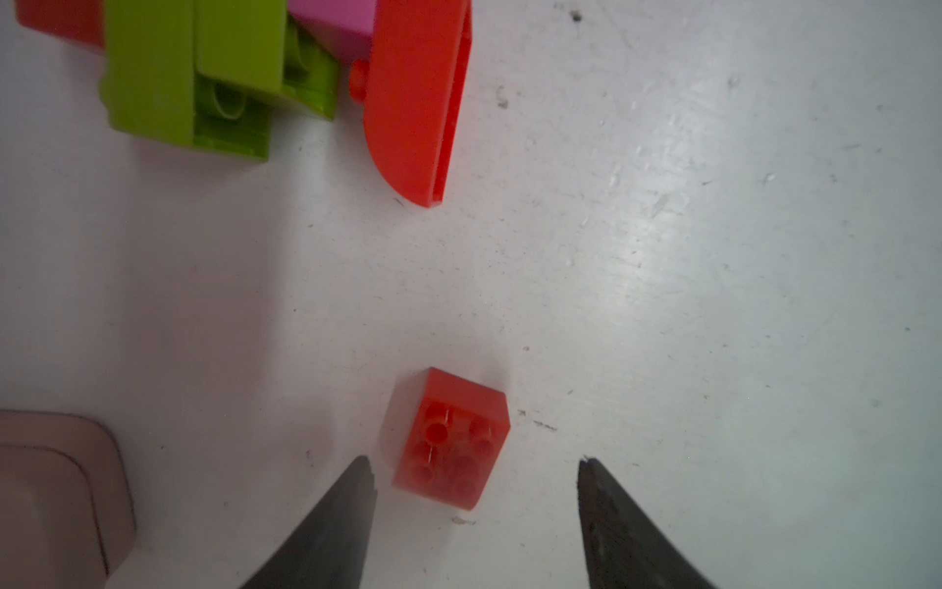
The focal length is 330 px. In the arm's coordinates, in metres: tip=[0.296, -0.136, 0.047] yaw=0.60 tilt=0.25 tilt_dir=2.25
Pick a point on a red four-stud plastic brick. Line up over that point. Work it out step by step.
Red four-stud plastic brick: pixel (459, 432)
Going straight down, the gripper lands at: (472, 440)
Offset right in the picture ~ -0.004 m
Offset up in the picture ~ 0.001 m
Picture right, in the arm's axes = (cos(yaw), sin(yaw)) = (cos(0.60), sin(0.60)) = (0.825, 0.565)
Picture up, in the arm's axes = (-sin(yaw), cos(yaw)) = (-0.565, 0.825)
Move = offset right * picture right + offset up * picture up = -0.004 * (0.825, 0.565) + 0.001 * (-0.565, 0.825) = (-0.004, -0.001) m
New position = tip + move = (0.296, -0.136) + (-0.004, -0.001) = (0.292, -0.137) m
Length of the move = sqrt((-0.004)**2 + (-0.001)**2) = 0.004 m
Lined up before moving (within 0.02 m)? 0.004 < 0.02, so yes
